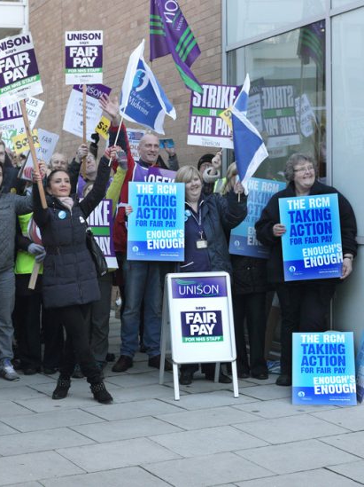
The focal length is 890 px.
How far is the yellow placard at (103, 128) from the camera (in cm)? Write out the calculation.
Edge pixels: (109, 118), (99, 136)
Physical size ≈ 23.8 cm
Size in the image = √((109 − 99)² + (136 − 118)²) = 21 px
Depth = focal length × physical size ÷ size in the image = 890 × 23.8 ÷ 21 = 1008.7 cm
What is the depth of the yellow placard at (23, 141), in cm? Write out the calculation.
Edge pixels: (12, 148), (39, 138)
Physical size ≈ 33.4 cm
Size in the image = √((39 − 12)² + (148 − 138)²) = 29 px
Depth = focal length × physical size ÷ size in the image = 890 × 33.4 ÷ 29 = 1025.0 cm
